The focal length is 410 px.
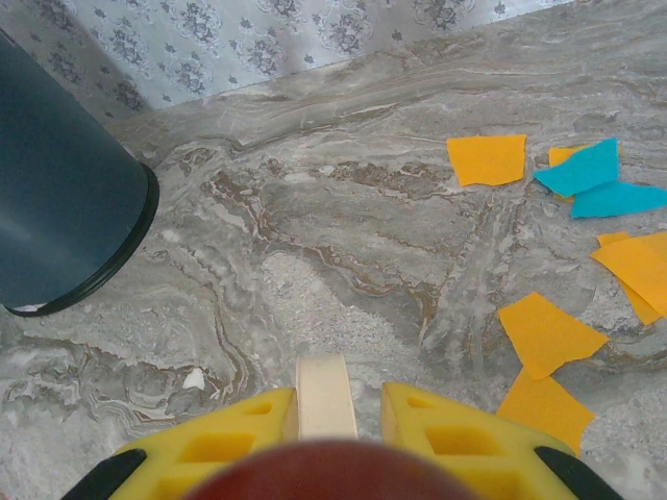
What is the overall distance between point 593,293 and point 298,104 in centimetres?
38.3

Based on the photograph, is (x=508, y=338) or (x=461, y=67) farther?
(x=461, y=67)

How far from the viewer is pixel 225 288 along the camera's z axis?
38.0 centimetres

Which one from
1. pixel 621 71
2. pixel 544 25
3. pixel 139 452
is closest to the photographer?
pixel 139 452

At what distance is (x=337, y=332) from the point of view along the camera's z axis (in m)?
0.316

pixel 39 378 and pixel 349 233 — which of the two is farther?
pixel 39 378

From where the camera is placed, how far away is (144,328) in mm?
387

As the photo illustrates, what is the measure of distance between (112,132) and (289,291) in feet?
1.566

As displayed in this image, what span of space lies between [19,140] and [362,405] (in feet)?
1.199

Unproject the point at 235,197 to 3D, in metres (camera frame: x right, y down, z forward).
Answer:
(-0.110, -0.058, 0.447)

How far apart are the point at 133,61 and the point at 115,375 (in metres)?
0.429

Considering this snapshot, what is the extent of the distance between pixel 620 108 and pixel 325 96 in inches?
11.92

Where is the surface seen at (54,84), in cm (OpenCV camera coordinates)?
(-28.1, -16.6, 40.4)

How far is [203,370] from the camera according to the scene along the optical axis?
0.339 m

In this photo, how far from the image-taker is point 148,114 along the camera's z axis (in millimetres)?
628

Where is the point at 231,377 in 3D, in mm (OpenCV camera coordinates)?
(-83, 102, 326)

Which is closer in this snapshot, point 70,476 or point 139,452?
point 139,452

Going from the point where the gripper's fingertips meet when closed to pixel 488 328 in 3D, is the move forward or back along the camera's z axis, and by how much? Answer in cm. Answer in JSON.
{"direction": "forward", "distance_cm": 18.5}

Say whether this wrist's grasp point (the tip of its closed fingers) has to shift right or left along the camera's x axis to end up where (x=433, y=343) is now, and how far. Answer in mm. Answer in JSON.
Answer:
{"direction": "right", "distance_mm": 68}

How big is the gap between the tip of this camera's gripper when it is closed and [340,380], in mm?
6

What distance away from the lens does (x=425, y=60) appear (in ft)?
1.524

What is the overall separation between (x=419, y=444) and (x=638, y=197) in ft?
1.035

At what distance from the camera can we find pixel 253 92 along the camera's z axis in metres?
0.556

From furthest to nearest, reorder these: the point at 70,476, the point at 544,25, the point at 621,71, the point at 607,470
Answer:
1. the point at 544,25
2. the point at 621,71
3. the point at 70,476
4. the point at 607,470

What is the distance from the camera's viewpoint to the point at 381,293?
12.68 inches

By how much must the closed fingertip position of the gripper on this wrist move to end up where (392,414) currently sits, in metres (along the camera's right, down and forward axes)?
(0.010, -0.005, -0.017)

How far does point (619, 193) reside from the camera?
0.298 metres
